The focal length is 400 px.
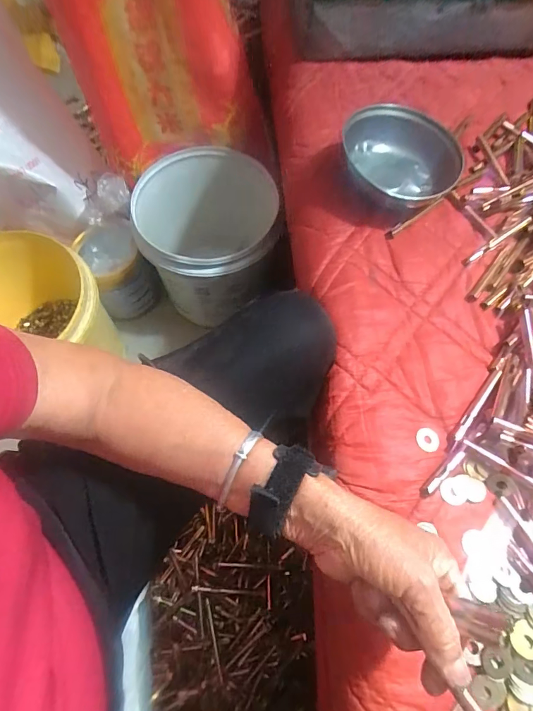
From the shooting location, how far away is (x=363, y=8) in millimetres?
483

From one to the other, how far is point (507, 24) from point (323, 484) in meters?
0.662

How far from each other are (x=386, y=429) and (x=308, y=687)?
46.0 cm

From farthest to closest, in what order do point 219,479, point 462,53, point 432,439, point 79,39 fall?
point 79,39 → point 462,53 → point 432,439 → point 219,479

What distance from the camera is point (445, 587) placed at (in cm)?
26.0

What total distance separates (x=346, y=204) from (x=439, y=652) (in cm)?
41.3

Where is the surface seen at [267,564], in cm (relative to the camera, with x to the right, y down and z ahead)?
(0.2, 31.1, 59.2)

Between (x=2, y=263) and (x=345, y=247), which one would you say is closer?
(x=345, y=247)

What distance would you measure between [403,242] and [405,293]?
0.064 m

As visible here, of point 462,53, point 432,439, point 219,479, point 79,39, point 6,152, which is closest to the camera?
point 219,479

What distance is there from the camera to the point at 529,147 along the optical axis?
0.515m

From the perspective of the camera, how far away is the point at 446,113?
23.02 inches

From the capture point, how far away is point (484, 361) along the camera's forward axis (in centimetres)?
41.1

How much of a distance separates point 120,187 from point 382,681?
88.4 centimetres

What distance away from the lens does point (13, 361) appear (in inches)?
9.66

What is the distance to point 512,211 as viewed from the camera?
46.6cm

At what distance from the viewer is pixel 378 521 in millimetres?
259

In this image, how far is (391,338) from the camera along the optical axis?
1.358ft

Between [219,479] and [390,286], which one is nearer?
[219,479]

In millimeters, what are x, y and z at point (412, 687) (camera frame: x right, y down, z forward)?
(109, 248, 298)

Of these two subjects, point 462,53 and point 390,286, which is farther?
point 462,53

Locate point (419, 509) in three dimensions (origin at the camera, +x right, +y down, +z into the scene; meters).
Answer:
(0.134, 0.135, 0.348)

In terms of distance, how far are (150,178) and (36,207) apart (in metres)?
0.276
